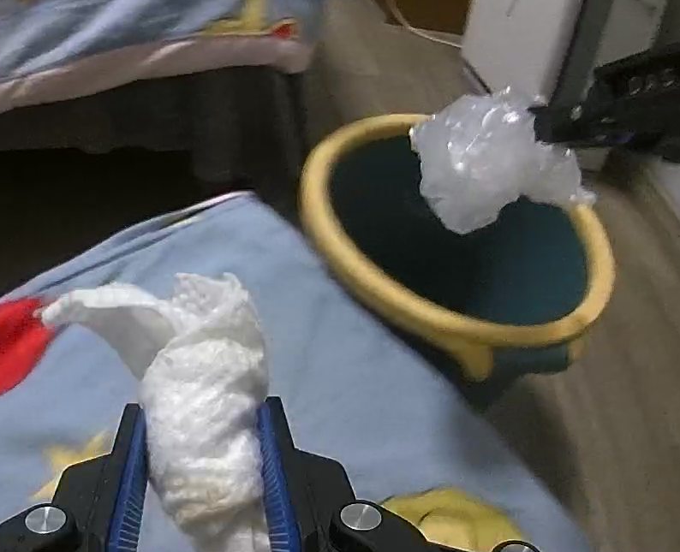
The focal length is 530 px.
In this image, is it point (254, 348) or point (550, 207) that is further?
point (550, 207)

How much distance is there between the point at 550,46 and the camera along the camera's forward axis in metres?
0.851

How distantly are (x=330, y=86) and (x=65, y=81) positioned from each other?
2.398 feet

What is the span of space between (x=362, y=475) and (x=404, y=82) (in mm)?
1039

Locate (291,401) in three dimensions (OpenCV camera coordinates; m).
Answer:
(-0.027, 0.073, 0.299)

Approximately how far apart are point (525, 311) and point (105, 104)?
19.33 inches

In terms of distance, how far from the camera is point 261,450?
0.109 metres

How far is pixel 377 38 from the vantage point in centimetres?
131.3

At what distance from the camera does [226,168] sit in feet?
1.922

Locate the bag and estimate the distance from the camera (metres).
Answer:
(493, 162), 0.218 metres

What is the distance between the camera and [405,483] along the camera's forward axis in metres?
0.276

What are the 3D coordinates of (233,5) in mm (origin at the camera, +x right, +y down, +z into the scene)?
(-73, -213, 370)

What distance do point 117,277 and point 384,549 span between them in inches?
11.91

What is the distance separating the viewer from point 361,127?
0.458m

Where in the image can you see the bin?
(463,316)

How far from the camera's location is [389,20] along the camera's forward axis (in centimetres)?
142.8

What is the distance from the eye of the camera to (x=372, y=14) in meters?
1.458

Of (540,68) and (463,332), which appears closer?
(463,332)

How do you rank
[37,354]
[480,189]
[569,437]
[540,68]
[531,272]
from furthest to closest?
[540,68] → [569,437] → [531,272] → [37,354] → [480,189]

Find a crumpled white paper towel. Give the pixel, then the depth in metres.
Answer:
(211, 401), 0.112 metres
